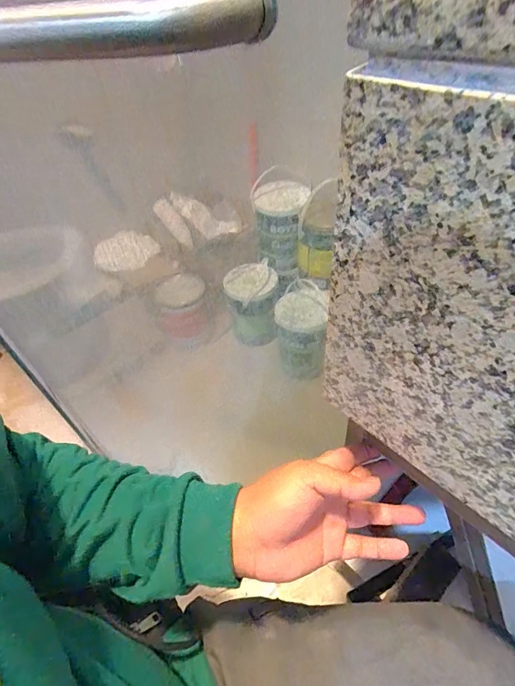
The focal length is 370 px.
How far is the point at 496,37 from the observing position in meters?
0.110

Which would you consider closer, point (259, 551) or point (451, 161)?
point (451, 161)

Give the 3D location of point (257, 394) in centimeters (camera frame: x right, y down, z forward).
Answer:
(0.1, 16.9, 121.7)

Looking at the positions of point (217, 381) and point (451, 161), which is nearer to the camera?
point (451, 161)

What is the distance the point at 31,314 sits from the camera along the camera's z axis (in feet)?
3.421

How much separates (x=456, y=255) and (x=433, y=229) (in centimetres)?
1.5

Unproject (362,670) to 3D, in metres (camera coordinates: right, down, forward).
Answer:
(0.095, 0.296, 0.336)

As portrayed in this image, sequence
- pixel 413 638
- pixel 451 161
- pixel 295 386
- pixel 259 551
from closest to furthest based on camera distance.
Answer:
pixel 451 161
pixel 259 551
pixel 413 638
pixel 295 386

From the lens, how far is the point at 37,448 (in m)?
0.331

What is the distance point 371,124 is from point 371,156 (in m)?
0.012

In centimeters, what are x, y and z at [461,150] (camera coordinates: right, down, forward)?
(7.3, -6.9, 13.3)

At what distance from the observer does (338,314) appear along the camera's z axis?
23.7 centimetres

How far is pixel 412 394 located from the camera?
0.226 m

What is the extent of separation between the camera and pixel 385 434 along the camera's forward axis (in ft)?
0.898

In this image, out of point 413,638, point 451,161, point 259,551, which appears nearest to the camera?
point 451,161

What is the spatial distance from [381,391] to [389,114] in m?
0.163

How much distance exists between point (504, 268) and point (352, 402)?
159 millimetres

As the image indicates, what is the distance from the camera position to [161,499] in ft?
1.000

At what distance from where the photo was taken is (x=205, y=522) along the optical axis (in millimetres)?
289

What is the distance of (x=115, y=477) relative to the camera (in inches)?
12.77

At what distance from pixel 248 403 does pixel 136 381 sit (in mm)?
366

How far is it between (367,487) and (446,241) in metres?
0.202

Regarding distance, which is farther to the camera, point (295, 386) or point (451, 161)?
point (295, 386)
